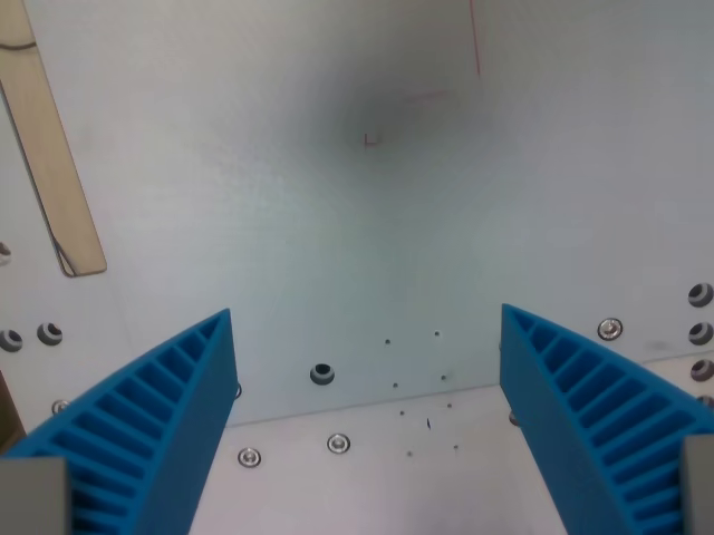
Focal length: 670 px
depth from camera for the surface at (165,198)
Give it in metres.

about 0.446 m

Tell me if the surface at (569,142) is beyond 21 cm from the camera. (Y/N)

Y

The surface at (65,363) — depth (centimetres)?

about 48.8 cm

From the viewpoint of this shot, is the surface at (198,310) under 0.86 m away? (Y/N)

Y

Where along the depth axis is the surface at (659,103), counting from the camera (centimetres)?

about 42.4 cm

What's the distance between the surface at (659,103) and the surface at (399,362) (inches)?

about 9.4 in

